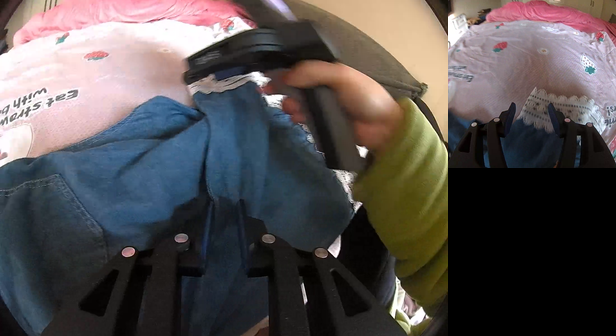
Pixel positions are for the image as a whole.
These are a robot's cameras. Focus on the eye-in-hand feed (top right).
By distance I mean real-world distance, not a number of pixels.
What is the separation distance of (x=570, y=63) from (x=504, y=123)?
20.2 cm

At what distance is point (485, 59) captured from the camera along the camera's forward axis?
196mm

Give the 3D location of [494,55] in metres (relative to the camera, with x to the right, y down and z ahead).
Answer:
(-0.109, -0.085, 0.204)

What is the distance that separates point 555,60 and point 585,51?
14.2 centimetres

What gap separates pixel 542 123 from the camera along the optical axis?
0.116m

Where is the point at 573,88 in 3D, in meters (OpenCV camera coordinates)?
(0.089, 0.009, 0.153)

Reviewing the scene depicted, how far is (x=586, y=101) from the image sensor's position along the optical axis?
13.5cm

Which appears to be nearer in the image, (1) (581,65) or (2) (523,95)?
(2) (523,95)

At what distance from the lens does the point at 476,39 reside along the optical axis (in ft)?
0.900

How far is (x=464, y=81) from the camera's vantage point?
0.159 meters

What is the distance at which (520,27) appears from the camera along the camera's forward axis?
12.21 inches

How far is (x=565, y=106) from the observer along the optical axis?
131 millimetres

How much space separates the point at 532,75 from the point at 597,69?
0.656 feet

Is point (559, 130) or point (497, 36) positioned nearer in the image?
point (559, 130)

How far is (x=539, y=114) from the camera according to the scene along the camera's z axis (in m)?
0.125

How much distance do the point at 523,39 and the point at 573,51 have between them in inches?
6.85

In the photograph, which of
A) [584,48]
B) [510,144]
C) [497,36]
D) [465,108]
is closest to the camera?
[510,144]
